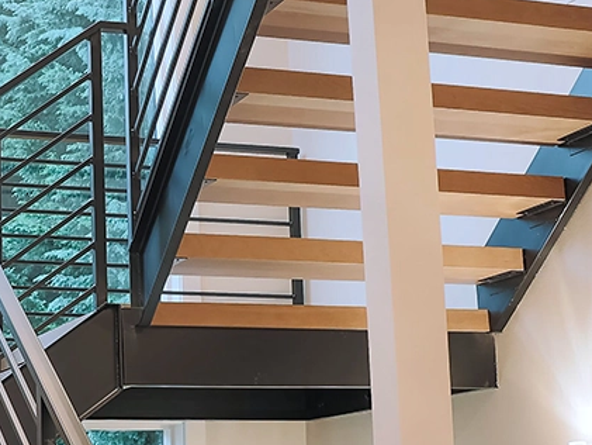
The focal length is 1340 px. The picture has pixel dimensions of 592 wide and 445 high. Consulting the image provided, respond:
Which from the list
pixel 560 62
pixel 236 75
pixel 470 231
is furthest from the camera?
pixel 470 231

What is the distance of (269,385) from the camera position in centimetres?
464

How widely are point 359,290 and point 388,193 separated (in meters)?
2.98

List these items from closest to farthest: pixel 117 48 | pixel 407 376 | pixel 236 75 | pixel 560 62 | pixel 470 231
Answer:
pixel 407 376
pixel 236 75
pixel 560 62
pixel 470 231
pixel 117 48

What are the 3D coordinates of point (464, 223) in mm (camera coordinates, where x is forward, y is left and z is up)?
(5478, -641, -7)

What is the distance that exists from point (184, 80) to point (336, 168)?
1.91ft

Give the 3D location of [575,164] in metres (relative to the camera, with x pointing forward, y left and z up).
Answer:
(4.78, -0.91, 0.19)

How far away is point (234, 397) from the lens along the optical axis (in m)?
5.77

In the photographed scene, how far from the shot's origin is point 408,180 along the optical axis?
3.11m

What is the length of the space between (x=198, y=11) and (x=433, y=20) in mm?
865

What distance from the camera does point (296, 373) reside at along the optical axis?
185 inches

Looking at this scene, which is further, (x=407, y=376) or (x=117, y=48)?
(x=117, y=48)

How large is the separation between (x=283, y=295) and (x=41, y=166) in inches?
52.2

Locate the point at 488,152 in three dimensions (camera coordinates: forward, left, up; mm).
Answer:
(5423, -720, 263)

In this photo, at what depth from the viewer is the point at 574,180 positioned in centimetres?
478

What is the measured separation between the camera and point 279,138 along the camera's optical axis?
6.86 metres

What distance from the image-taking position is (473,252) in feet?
16.1

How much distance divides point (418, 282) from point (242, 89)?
3.79 feet

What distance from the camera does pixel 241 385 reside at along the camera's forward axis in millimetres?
4570

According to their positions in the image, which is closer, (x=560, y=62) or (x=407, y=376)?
(x=407, y=376)

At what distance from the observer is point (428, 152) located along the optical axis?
3.15 m

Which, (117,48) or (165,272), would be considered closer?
(165,272)

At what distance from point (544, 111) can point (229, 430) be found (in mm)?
2557
